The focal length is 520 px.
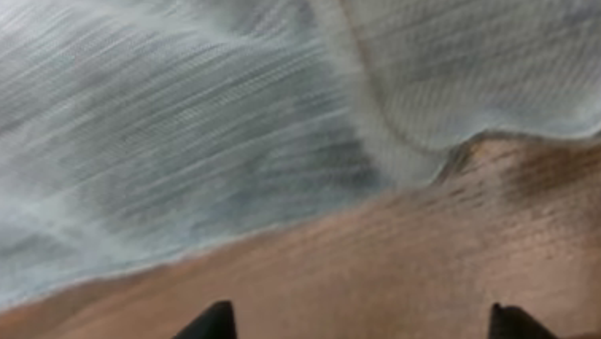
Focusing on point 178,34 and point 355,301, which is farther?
point 355,301

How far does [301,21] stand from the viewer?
7.6cm

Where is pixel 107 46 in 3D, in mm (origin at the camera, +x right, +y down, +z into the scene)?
(-33, -22, 95)

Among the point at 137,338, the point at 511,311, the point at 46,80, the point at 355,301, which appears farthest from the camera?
the point at 137,338

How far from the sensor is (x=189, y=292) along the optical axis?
0.167 m

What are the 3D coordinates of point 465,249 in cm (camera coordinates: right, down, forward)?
(3.6, 1.7, 10.9)

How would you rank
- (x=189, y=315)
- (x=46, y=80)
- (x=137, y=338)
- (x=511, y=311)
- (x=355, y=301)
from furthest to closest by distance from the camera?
(x=137, y=338) > (x=189, y=315) > (x=355, y=301) > (x=46, y=80) > (x=511, y=311)

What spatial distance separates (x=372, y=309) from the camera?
0.465 ft

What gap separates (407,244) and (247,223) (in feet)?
0.121

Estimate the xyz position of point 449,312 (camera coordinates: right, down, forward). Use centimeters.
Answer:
(3.9, 3.7, 13.2)

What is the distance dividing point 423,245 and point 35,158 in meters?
0.093

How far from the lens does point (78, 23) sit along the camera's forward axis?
93 mm

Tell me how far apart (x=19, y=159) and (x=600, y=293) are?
0.138 meters

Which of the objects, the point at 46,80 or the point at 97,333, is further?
the point at 97,333

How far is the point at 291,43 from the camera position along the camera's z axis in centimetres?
8.0

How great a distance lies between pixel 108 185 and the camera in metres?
0.130

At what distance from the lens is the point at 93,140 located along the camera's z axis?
11.9 cm

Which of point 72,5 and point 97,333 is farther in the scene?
point 97,333

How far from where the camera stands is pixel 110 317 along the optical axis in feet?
0.669

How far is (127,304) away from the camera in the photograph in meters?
0.189

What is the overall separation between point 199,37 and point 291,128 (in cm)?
2.3

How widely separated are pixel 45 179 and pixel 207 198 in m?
0.045

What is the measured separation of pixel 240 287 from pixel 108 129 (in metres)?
0.063
